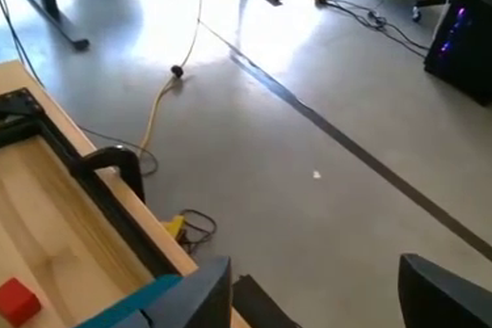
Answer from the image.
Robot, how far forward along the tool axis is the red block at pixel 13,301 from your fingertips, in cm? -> 24.0 centimeters
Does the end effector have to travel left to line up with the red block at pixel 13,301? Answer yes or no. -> yes
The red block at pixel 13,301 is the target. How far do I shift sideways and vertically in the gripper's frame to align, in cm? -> left 25.9 centimeters; down 17.2 centimeters
